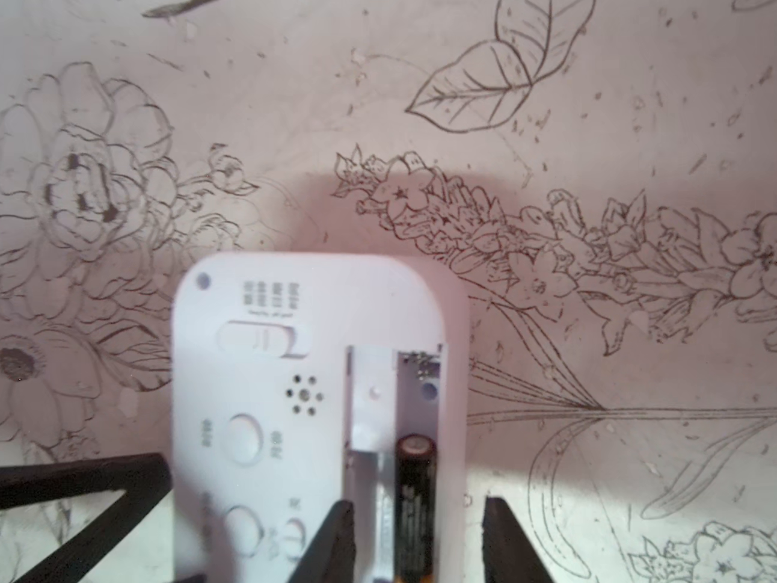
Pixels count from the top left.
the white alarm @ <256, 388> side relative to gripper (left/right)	left
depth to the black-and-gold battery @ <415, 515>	10 centimetres
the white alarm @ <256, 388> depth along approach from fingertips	2 centimetres
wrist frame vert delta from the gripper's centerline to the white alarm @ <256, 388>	2 centimetres up
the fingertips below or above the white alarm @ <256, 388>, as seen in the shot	below
